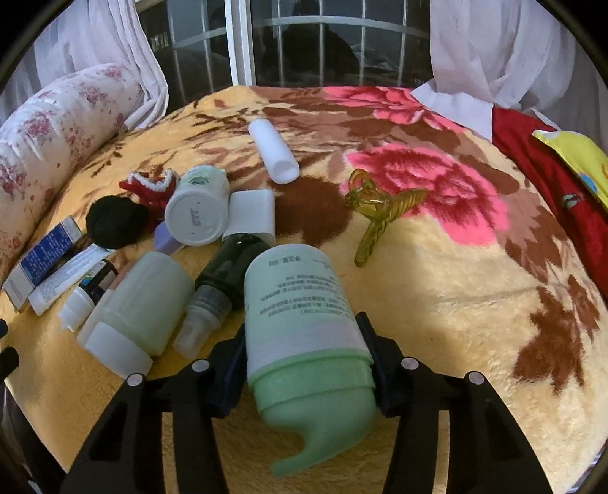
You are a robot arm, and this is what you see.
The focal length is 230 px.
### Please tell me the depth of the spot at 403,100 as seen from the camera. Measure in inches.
15.0 inches

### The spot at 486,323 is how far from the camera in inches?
4.3 inches

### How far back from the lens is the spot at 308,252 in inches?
4.1 inches

